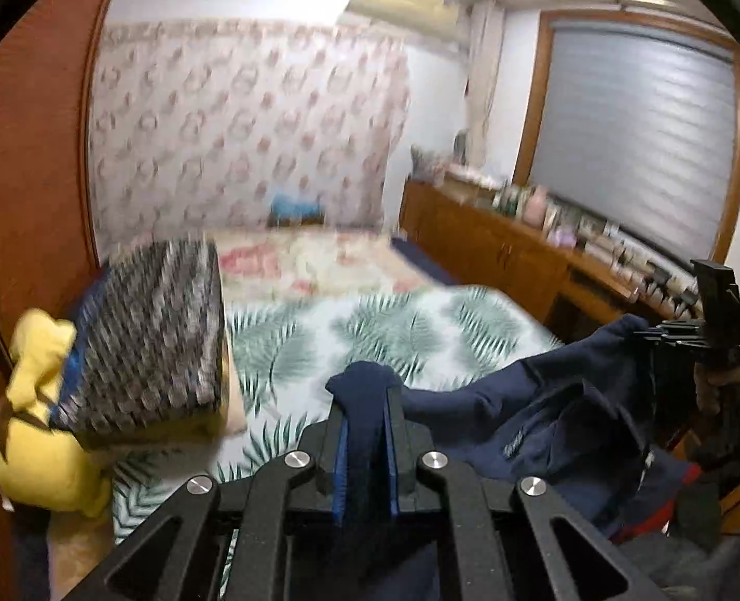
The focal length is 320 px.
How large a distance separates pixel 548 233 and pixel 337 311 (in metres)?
1.65

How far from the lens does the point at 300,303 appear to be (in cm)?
50.9

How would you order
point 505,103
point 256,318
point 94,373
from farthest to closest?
1. point 505,103
2. point 256,318
3. point 94,373

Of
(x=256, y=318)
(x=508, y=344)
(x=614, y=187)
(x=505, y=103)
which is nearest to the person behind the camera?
(x=256, y=318)

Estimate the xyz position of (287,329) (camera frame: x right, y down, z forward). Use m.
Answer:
(-0.116, 0.040, 0.441)

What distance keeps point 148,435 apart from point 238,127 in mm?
2102

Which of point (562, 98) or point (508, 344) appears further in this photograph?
point (562, 98)

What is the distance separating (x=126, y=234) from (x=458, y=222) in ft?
7.39

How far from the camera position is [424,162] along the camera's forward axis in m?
2.32

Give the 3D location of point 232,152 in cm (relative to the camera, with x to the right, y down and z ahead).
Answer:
(-89.4, -98.7, 182.5)

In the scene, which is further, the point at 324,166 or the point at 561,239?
the point at 324,166

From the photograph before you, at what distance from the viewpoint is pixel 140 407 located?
201 mm

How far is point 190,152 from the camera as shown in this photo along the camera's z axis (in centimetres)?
168.5

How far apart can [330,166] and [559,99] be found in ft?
5.66

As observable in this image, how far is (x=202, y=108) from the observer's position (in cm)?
157.8

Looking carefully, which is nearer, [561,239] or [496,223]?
[561,239]

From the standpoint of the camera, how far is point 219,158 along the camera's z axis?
1.80 metres

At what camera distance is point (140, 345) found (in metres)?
0.28

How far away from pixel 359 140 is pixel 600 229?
174.6 centimetres

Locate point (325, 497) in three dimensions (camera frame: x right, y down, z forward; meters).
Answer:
(-0.011, 0.047, 0.066)

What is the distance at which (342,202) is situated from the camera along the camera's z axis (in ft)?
7.66

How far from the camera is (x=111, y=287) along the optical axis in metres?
0.32

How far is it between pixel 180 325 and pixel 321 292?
2.626ft
